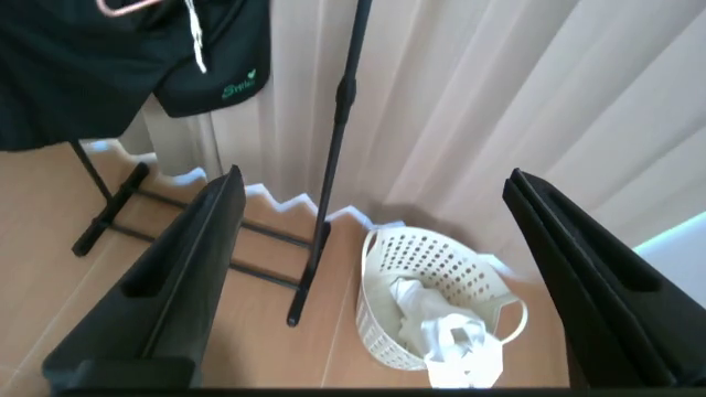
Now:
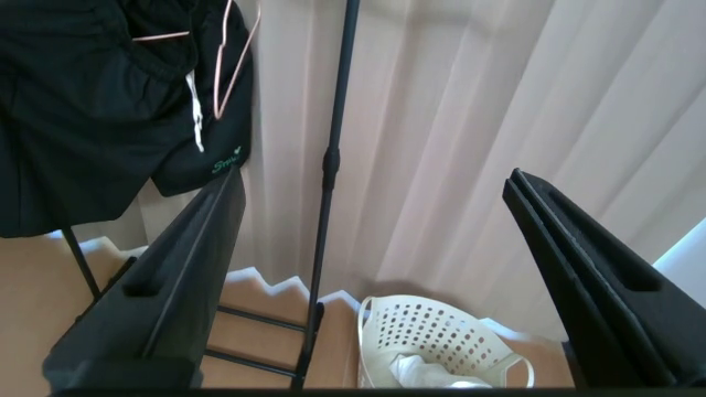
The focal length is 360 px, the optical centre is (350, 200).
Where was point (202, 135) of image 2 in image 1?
[204, 53]
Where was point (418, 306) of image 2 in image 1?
[424, 237]
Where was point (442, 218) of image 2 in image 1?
[461, 154]
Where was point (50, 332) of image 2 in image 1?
[69, 232]
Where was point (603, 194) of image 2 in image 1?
[642, 145]
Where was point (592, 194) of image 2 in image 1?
[630, 144]
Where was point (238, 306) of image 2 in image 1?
[247, 219]
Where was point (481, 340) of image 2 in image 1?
[481, 275]
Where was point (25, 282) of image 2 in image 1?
[41, 182]
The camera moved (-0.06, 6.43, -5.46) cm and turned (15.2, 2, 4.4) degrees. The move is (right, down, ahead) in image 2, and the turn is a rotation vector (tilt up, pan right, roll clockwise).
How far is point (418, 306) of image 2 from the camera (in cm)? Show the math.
In image 1: (424, 237)
Lens distortion: small
With the camera's turn undone = (424, 237) rotated by (-15.2, -2, -4.4) degrees = (422, 332)
Disparity in y = 332 − 306 = 26 px
Pixels from centre = 332 − 200 = 132 px
Depth = (focal length × move down − pixels from centre × move ahead) ÷ disparity = (360 × 6.43 − 132 × (-5.46)) ÷ 26 = (2314.8 − (-720.72)) ÷ 26 = 3035.52 ÷ 26 = 116.8 cm
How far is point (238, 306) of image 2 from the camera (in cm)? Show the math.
In image 1: (247, 219)
Lens distortion: small
With the camera's turn undone = (247, 219) rotated by (-15.2, -2, -4.4) degrees = (233, 328)
Disparity in y = 328 − 306 = 22 px
Pixels from centre = 328 − 200 = 128 px
Depth = (focal length × move down − pixels from centre × move ahead) ÷ disparity = (360 × 6.43 − 128 × (-5.46)) ÷ 22 = (2314.8 − (-698.88)) ÷ 22 = 3013.68 ÷ 22 = 137.0 cm
